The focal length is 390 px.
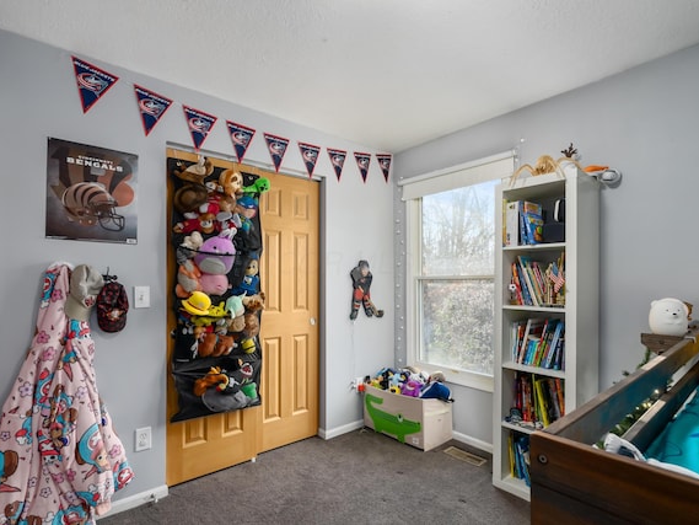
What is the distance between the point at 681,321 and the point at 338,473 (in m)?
1.96

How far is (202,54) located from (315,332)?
1.97 meters

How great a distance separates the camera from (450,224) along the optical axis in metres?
3.14

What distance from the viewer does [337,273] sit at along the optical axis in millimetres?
3071

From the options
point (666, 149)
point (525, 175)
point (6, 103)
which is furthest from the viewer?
point (525, 175)

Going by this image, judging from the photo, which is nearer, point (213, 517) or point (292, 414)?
point (213, 517)

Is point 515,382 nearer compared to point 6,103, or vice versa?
point 6,103

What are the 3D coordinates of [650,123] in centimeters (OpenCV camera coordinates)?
(159, -74, 214)

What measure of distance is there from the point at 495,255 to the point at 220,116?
191cm

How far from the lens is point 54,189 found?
1839 mm

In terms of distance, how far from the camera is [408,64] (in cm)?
210

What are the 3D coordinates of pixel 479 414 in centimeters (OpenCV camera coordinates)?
(93, 110, 286)

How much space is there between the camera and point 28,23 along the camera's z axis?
66.4 inches

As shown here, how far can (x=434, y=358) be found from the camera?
323 centimetres

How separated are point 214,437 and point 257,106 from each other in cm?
213

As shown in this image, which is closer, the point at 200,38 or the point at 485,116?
the point at 200,38

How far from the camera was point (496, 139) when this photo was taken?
9.11ft

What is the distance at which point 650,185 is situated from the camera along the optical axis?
214cm

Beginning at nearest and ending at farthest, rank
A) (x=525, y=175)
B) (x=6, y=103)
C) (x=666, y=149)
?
(x=6, y=103) → (x=666, y=149) → (x=525, y=175)

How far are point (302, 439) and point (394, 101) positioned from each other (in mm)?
2474

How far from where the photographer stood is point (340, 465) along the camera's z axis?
2.55 metres

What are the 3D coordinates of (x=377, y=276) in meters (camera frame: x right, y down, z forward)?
(0.24, 0.11, 3.35)

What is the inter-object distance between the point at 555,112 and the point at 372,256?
5.33 feet
